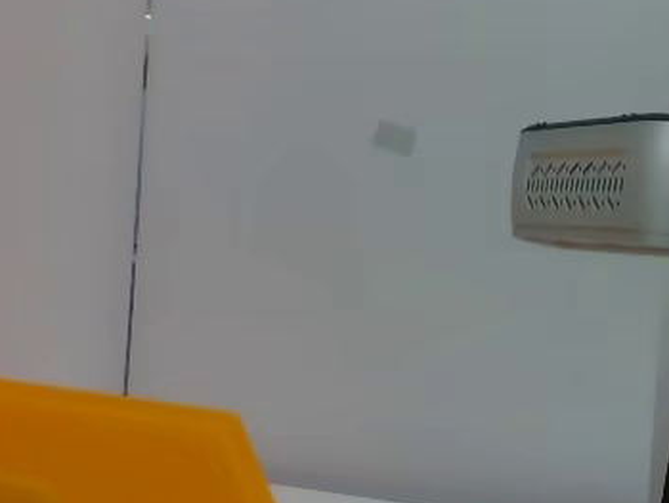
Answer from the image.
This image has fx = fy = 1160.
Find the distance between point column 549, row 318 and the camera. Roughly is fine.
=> 84 cm
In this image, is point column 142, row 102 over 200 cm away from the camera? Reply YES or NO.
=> NO
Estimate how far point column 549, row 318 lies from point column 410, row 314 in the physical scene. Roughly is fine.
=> 10 cm
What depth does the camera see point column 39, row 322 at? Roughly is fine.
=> 79 cm
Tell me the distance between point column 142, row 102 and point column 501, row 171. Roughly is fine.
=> 28 cm
